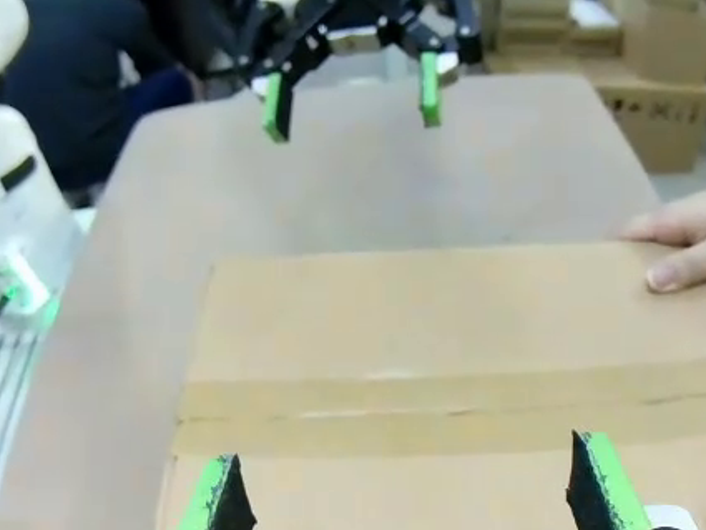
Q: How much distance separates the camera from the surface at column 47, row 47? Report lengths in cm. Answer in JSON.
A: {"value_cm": 154.9}
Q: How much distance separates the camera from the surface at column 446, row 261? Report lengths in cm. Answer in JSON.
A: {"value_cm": 36.7}
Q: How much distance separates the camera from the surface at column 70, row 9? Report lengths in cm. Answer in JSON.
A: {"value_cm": 157.2}
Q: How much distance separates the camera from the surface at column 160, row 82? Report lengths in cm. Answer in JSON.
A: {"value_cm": 191.9}
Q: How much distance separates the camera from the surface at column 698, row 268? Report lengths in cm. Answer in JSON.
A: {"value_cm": 32.6}
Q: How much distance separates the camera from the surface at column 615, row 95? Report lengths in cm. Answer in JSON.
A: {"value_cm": 180.3}
